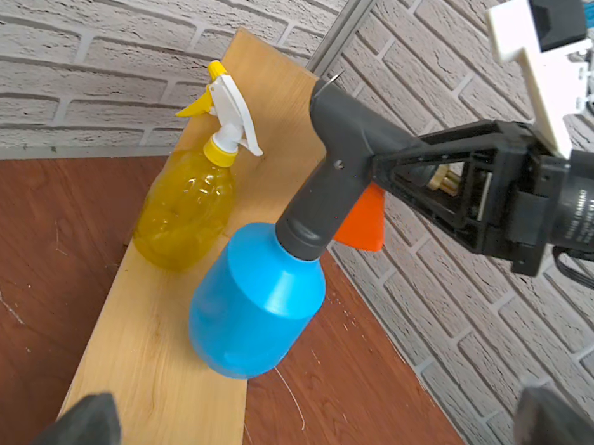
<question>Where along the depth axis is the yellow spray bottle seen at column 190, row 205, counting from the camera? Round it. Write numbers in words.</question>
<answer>seventeen inches</answer>
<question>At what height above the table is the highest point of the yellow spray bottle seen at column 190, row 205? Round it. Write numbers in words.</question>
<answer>ten inches</answer>
